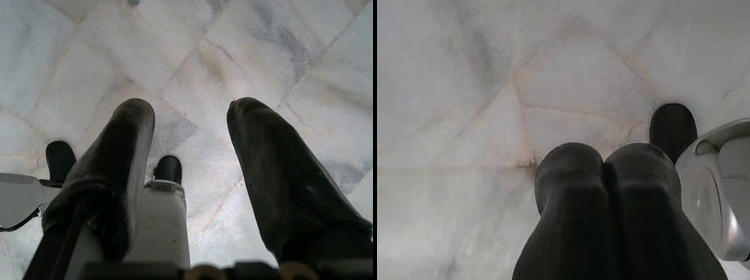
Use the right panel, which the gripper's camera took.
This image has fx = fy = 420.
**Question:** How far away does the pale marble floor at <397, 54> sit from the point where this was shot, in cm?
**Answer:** 63.6 cm

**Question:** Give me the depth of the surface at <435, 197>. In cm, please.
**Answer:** 64.7 cm

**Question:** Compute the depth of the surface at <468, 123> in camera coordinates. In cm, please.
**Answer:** 63.3 cm

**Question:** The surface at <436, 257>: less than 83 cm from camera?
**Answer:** yes

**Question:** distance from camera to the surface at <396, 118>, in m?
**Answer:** 0.643 m

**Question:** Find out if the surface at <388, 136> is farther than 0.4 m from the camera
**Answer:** yes

